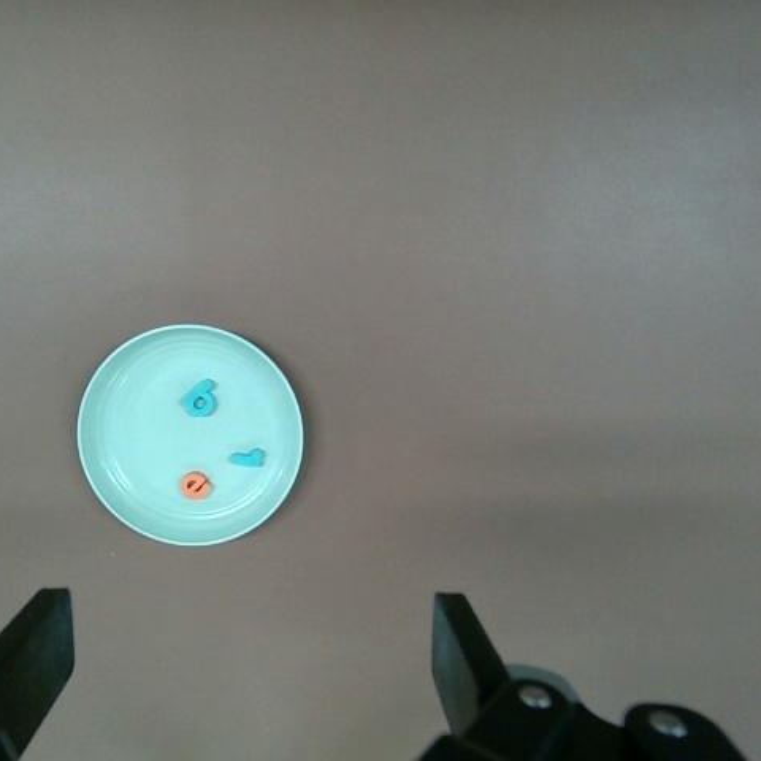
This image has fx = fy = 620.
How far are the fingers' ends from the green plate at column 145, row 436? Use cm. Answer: 41.4
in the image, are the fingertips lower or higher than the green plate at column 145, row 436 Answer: lower
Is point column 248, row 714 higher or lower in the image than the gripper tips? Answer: lower
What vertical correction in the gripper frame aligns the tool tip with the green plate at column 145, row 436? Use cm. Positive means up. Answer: -3.5
